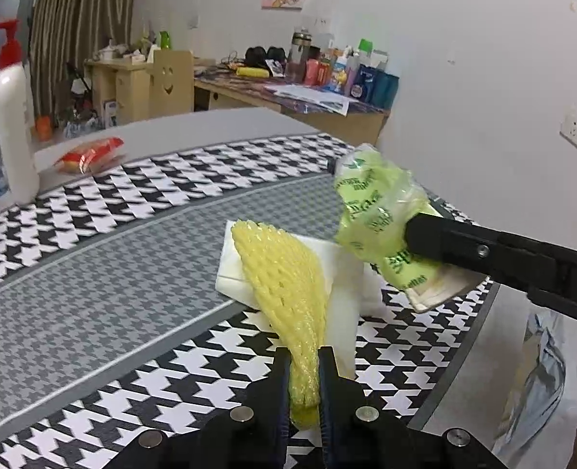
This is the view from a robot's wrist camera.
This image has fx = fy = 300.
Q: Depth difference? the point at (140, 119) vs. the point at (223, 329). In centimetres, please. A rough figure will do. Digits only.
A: 136
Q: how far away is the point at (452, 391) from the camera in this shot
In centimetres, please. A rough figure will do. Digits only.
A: 15
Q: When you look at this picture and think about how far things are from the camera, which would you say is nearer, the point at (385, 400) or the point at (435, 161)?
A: point at (385, 400)
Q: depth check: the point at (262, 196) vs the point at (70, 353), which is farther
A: point at (262, 196)
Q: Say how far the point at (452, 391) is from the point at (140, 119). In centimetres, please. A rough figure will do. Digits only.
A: 187
